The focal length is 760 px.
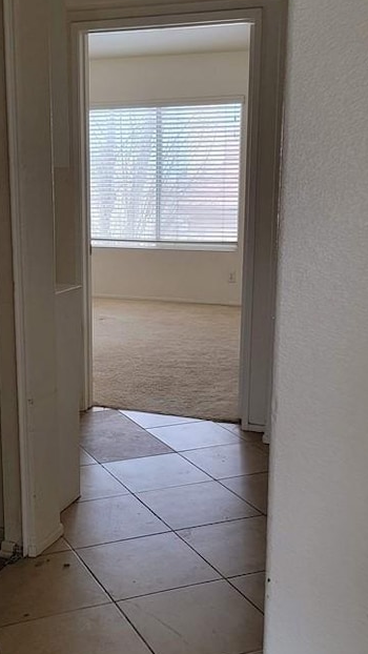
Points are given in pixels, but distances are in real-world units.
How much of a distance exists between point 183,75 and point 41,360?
576 centimetres

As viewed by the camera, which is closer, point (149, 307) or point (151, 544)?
point (151, 544)

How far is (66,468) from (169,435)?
1.02m

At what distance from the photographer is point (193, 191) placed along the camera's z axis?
315 inches

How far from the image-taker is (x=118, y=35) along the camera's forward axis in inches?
255

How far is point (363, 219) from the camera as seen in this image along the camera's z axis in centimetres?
156

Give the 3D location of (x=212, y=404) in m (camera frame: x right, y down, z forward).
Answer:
(0.17, 0.47, 4.56)

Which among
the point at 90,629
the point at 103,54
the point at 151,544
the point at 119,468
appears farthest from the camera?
the point at 103,54

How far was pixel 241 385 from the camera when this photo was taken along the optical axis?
4.16 m

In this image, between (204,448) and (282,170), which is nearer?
(282,170)

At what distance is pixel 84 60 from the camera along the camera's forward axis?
4.15 metres

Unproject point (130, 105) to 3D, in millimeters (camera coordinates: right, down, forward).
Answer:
(-556, -2271, 7961)

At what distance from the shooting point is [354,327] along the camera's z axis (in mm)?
1595

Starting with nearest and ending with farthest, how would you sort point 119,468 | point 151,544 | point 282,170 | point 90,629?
point 282,170
point 90,629
point 151,544
point 119,468

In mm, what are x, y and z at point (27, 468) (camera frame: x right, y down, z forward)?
(-539, 488, 2565)

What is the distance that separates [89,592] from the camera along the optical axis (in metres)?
2.39

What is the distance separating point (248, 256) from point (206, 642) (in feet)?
7.36

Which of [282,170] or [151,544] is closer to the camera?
[282,170]

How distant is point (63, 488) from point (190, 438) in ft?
3.47

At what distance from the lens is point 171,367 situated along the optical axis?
546 centimetres

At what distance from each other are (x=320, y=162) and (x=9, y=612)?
1605 millimetres

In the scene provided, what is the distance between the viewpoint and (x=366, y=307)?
1.58 m

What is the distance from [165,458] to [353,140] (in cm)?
236
